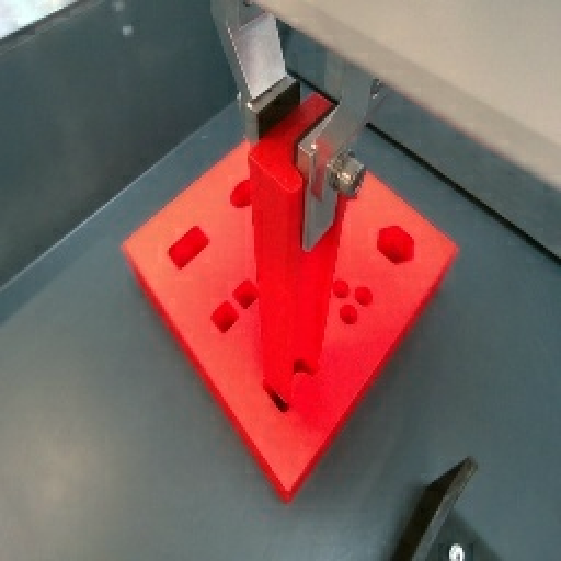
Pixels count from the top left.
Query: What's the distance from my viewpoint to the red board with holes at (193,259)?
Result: 31.6 centimeters
